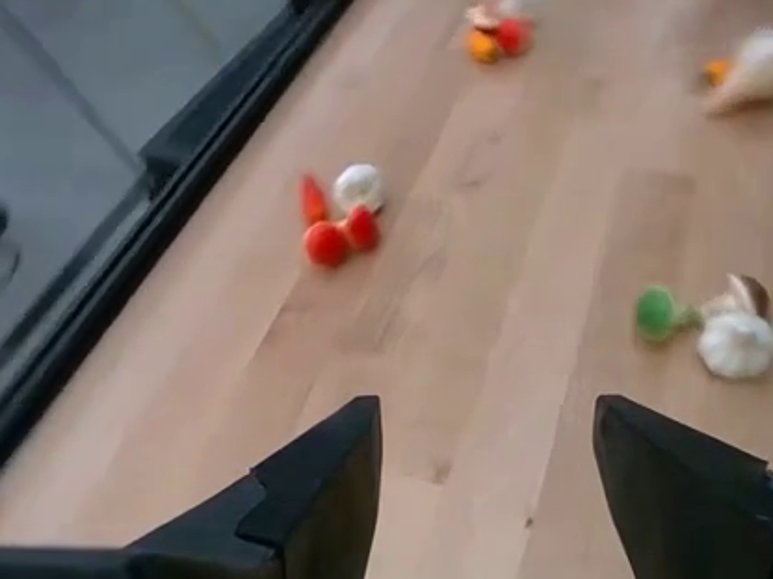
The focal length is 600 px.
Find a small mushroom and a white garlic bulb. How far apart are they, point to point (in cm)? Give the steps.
Small mushroom: pixel (746, 297), depth ~ 31.8 cm
White garlic bulb: pixel (736, 342), depth ~ 30.4 cm
Offset in the image plane ~ 2.6 cm
Depth offset = 31.8 - 30.4 = 1.4 cm
Distance = sqrt(offset in the image plane**2 + depth offset**2) = sqrt(2.6**2 + 1.4**2) = 3.0 cm
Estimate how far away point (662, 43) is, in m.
0.497
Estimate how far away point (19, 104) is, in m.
2.427
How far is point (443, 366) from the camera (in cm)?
34.9
